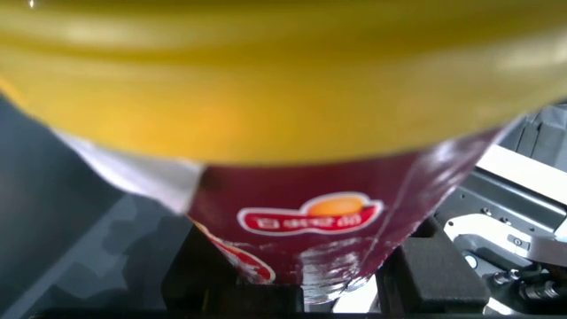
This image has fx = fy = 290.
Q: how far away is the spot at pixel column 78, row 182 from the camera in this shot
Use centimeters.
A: approximately 22cm
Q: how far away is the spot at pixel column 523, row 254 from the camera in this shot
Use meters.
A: approximately 0.37m
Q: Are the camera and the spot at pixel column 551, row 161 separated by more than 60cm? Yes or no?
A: no
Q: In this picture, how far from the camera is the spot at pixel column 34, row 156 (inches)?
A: approximately 9in
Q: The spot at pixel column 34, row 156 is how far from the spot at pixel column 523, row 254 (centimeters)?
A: approximately 53cm
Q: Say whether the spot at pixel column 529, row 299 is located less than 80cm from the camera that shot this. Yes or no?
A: yes
